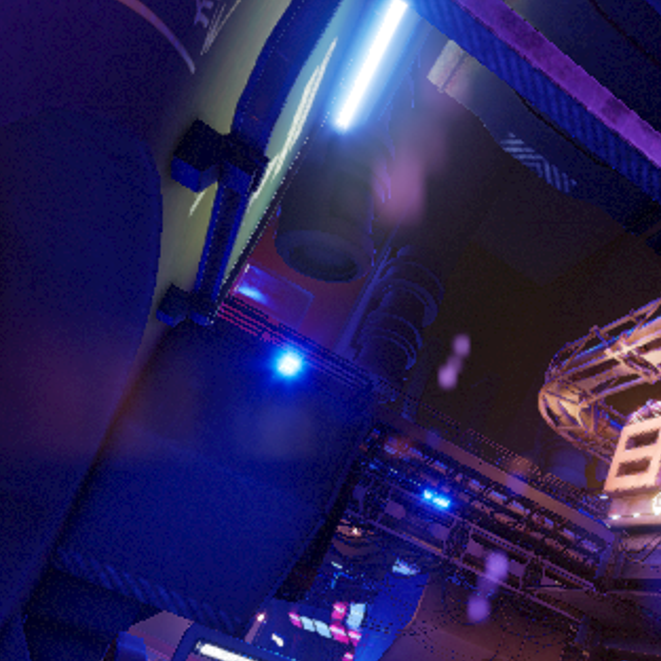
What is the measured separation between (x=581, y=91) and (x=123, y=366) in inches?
456

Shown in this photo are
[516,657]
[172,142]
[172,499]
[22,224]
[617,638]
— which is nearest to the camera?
[172,142]

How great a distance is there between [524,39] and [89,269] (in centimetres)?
972

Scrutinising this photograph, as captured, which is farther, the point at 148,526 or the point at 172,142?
the point at 148,526

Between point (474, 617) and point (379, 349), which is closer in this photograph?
point (474, 617)

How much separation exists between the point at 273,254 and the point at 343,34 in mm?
73775

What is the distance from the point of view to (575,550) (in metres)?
34.9

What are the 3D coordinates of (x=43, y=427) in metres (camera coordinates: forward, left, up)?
(14.87, 5.57, -2.12)

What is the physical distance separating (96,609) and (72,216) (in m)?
11.1

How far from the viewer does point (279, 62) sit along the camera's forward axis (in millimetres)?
7941

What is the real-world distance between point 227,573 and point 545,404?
24.4 meters

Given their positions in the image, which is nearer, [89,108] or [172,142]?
[89,108]

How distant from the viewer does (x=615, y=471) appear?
2712cm

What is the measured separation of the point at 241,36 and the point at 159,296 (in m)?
5.11

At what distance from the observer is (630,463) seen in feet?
87.4

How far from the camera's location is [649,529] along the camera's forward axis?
963 inches

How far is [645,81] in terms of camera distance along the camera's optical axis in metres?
8.76

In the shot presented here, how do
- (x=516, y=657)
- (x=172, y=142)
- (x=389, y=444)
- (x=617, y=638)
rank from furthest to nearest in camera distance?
(x=516, y=657) > (x=389, y=444) > (x=617, y=638) > (x=172, y=142)

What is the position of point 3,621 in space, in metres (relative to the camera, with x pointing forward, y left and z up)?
(14.64, 6.59, -6.10)

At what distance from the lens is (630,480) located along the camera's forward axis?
2577 centimetres

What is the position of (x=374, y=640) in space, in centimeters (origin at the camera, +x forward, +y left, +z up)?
(3852, -258, -1875)

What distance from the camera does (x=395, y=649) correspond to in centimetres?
3624

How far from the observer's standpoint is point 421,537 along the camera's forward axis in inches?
1335
